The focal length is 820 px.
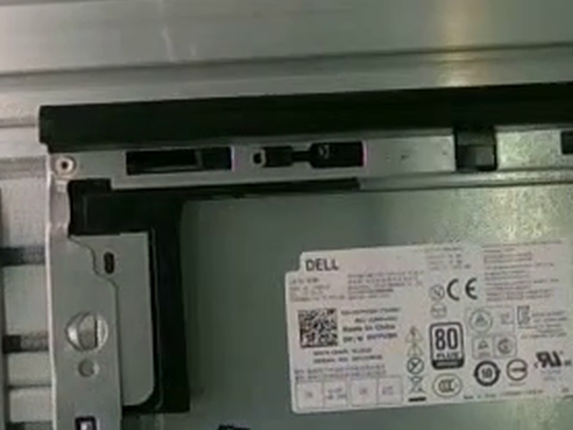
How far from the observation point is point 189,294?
0.709 feet

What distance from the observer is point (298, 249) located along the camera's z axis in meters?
0.221

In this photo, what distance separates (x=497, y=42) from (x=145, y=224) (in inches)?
9.64

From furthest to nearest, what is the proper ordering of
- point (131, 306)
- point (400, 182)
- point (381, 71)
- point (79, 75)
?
1. point (381, 71)
2. point (79, 75)
3. point (400, 182)
4. point (131, 306)

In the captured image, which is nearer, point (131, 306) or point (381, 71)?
point (131, 306)

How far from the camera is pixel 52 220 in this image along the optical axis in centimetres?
19.9

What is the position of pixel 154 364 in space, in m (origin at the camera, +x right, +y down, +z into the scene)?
(-0.033, 0.037, 0.205)

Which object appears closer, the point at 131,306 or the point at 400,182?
the point at 131,306

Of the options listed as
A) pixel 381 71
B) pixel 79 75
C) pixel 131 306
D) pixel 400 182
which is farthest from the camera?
pixel 381 71

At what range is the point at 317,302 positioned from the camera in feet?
0.729

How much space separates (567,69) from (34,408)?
0.950 ft

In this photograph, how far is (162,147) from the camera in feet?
0.672

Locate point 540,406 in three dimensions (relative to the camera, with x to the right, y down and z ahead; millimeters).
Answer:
(66, 50, 234)

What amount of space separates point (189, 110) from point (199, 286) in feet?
0.154

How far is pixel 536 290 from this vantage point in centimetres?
23.2

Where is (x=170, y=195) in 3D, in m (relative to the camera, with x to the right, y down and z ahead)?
(-0.029, -0.005, 0.206)

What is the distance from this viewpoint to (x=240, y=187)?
211mm

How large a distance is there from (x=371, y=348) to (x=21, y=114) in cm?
20.9

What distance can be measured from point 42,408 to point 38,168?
0.356 feet

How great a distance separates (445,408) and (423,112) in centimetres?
7.9

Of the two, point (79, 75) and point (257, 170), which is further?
point (79, 75)

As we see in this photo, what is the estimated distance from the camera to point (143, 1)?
36.5 centimetres

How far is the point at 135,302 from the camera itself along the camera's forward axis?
0.202 metres
